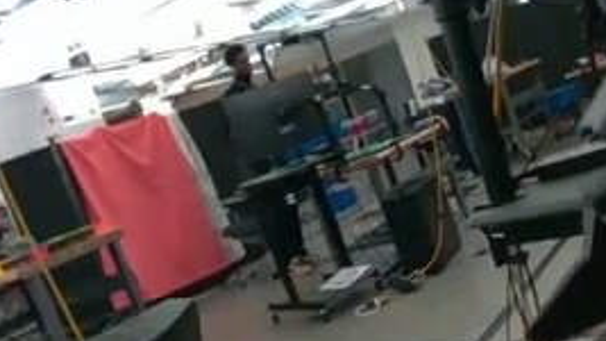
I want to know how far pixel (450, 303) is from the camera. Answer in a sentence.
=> In this image, the depth of pixel (450, 303) is roughly 3.96 m.
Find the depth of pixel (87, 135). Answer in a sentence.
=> The camera depth at pixel (87, 135) is 5.49 m.
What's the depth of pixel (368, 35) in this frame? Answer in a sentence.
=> Pixel (368, 35) sits 5.52 m from the camera.
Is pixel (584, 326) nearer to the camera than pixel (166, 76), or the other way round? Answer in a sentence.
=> Looking at pixel (166, 76) and pixel (584, 326), what sits nearer the lens is pixel (584, 326).
